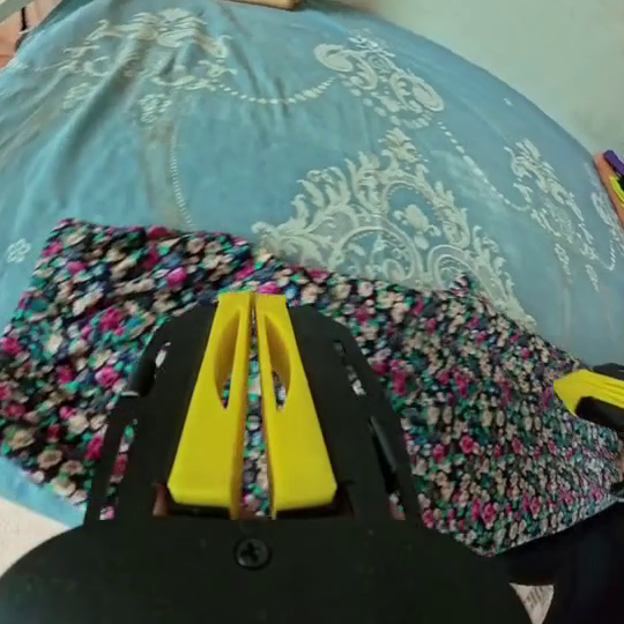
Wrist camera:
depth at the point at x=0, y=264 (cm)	20.1
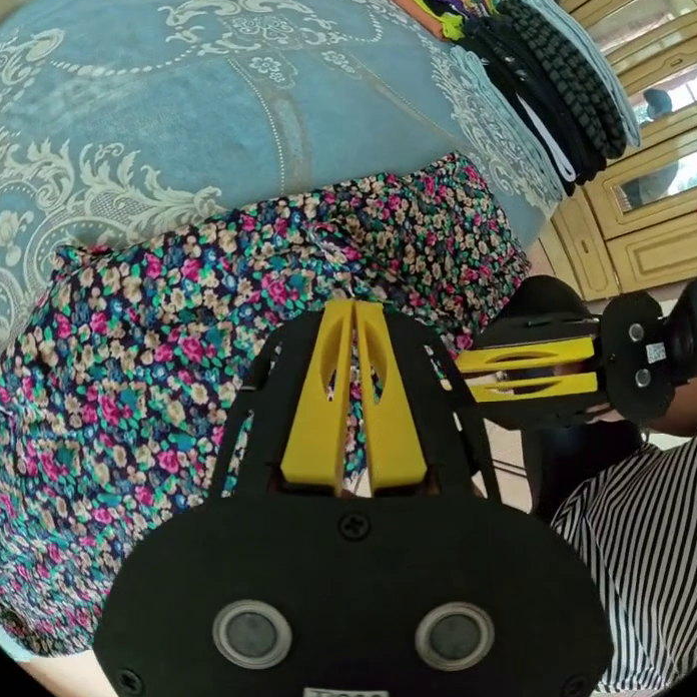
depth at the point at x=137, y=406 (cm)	16.4
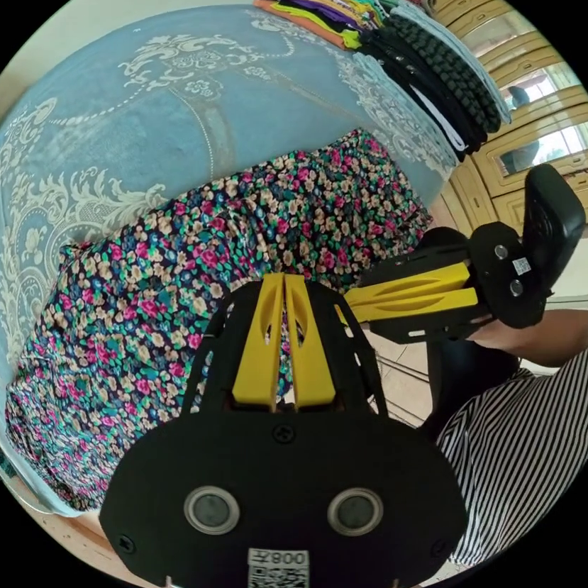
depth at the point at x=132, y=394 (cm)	15.0
